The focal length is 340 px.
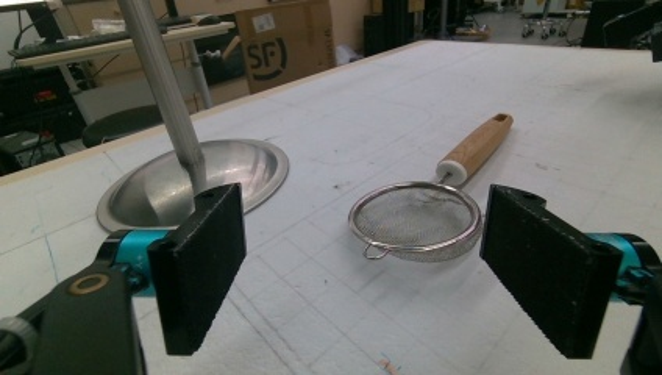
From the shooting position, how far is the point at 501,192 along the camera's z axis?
0.306 feet

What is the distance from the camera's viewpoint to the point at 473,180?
237 millimetres

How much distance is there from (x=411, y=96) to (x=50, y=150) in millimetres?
1518

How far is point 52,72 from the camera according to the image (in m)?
2.043

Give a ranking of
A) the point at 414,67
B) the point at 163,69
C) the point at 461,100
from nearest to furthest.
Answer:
the point at 163,69 → the point at 461,100 → the point at 414,67

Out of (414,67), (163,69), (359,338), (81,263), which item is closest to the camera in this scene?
(359,338)

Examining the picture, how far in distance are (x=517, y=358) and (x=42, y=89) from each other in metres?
2.744

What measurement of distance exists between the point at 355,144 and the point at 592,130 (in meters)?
0.200

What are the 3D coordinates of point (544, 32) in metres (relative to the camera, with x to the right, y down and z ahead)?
(2.286, -1.672, 3.610)

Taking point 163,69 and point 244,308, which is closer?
point 244,308

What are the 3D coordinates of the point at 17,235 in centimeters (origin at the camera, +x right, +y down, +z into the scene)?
(-21.9, 3.3, 23.5)

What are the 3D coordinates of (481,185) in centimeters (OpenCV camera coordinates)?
(10.3, -0.2, 23.1)

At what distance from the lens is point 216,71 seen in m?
2.507

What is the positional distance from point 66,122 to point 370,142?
259.3 centimetres

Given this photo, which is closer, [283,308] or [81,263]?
[283,308]

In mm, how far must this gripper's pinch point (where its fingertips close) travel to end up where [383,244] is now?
66

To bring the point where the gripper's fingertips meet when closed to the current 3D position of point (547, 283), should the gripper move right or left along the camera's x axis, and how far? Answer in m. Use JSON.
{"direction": "right", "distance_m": 0.039}

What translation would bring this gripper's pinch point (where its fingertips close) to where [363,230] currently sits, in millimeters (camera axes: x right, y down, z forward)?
(9, 18, 88)

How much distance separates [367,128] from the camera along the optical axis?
1.090 feet

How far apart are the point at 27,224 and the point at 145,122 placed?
941mm

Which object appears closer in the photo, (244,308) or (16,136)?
(244,308)

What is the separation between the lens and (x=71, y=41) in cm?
132.5

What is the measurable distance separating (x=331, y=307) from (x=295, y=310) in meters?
0.017

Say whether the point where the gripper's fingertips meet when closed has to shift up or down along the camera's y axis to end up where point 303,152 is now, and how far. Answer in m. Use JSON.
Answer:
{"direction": "up", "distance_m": 0.039}

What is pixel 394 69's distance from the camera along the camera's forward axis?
0.514 m

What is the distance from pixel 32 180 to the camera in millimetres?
311

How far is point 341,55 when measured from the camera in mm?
2531
